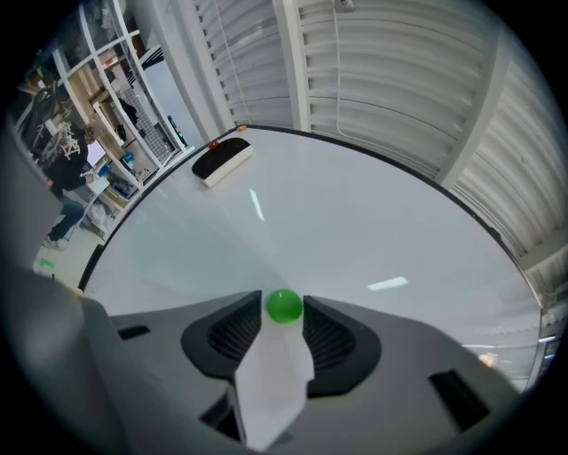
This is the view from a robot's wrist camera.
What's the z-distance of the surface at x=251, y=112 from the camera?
177.9 cm.
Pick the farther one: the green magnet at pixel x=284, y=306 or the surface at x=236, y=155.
The surface at x=236, y=155.
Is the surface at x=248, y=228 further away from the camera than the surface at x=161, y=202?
Nope.
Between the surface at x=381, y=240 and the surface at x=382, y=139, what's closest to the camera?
The surface at x=381, y=240.
